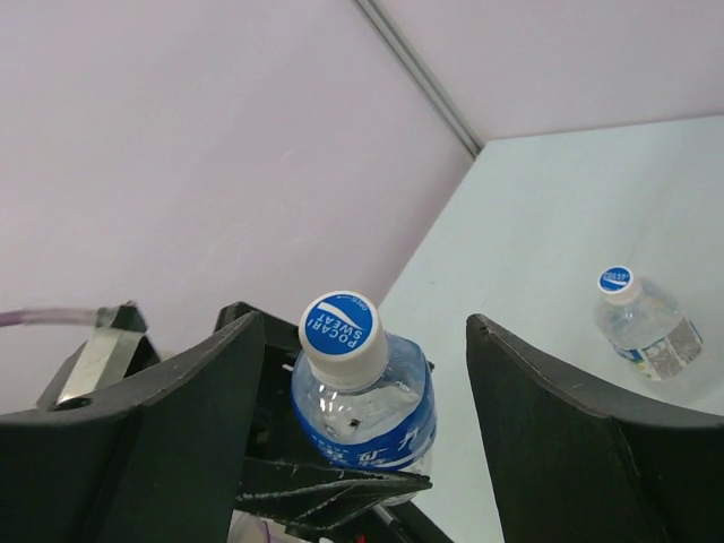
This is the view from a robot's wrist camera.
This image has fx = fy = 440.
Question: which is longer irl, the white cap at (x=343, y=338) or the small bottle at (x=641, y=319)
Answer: small bottle

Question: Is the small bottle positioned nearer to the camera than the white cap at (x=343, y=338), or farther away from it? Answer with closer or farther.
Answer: farther

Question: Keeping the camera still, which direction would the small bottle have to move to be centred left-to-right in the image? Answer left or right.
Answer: left

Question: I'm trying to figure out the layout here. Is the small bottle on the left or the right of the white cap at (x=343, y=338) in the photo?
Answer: right

